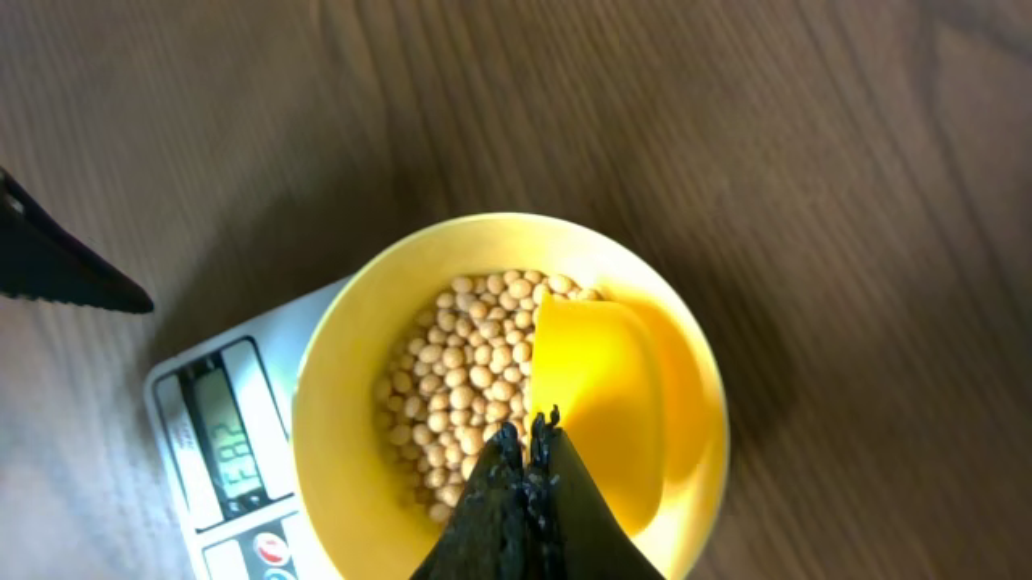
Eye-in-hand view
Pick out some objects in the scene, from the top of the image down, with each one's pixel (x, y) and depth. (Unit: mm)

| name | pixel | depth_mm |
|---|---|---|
| beige round bean | [479, 376] | 177 |
| beige round bean | [428, 385] | 180 |
| beige round bean | [382, 390] | 182 |
| beige round bean | [460, 398] | 177 |
| beige round bean | [439, 401] | 179 |
| beige round bean | [413, 403] | 181 |
| silver digital kitchen scale | [218, 410] | 220 |
| beige round bean | [437, 422] | 179 |
| beige round bean | [399, 435] | 181 |
| yellow bowl | [355, 506] | 162 |

